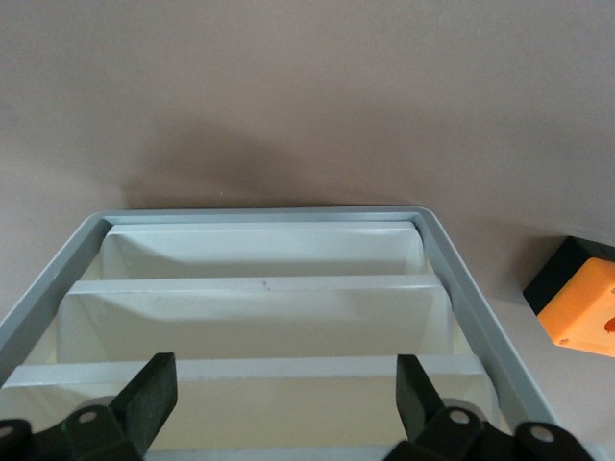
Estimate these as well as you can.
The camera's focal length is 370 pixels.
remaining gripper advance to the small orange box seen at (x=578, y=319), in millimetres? Roughly 146 millimetres.
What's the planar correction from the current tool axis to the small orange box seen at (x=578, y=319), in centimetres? Aligning the claw with the small orange box seen at (x=578, y=319) in the end effector's frame takes 23.6 centimetres right and 2.2 centimetres down.
